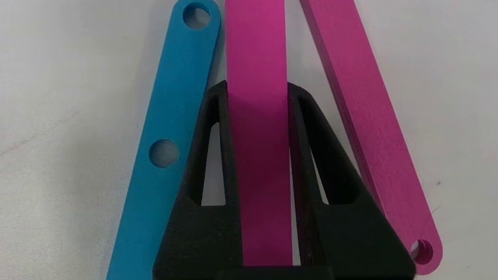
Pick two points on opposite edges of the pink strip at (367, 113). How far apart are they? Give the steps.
True span ≈ 1.9 cm
Edge pixels: (343, 122), (391, 105)
Apparent span = sqrt((391 - 343)^2 + (122 - 105)^2) = 51 px
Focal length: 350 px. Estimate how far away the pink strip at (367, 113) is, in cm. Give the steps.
Depth = focal length * true span / apparent span = 350 * 1.9 / 51 = 13.0 cm
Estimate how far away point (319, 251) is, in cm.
7.1
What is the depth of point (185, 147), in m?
0.12
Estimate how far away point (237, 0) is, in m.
0.11
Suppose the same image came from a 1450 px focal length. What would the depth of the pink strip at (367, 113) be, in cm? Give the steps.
Depth = focal length * true span / apparent span = 1450 * 1.9 / 51 = 54.0 cm
